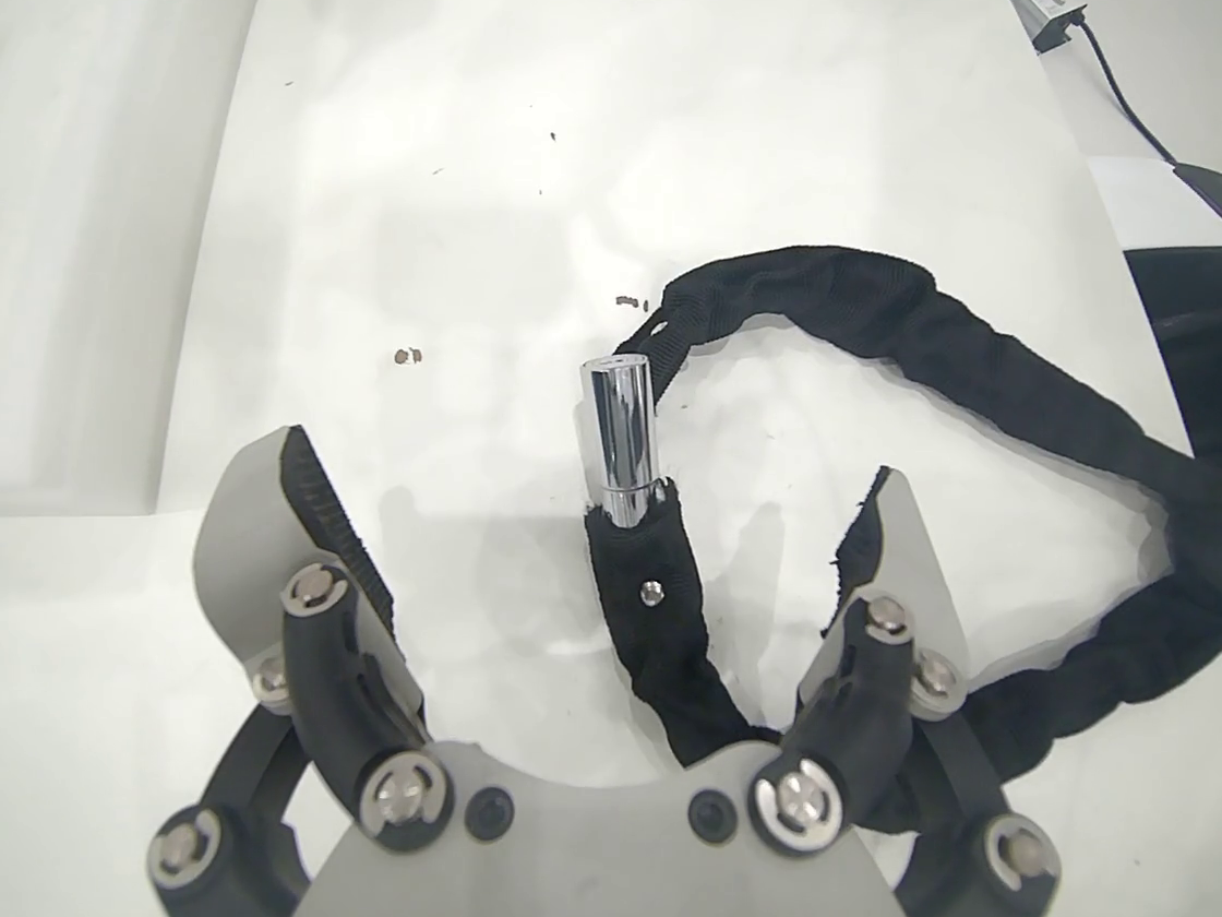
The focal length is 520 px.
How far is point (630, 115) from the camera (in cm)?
20.8
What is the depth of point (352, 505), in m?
0.167
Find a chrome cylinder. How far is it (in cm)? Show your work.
Location: (620, 407)
Opposite edges: (613, 356), (626, 527)
Apparent span = √((626 - 613)² + (527 - 356)²) = 171 px
True span ≈ 4.8 cm
Depth = focal length · true span / apparent span = 520 · 4.8 / 171 = 14.6 cm
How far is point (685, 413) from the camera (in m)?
0.180
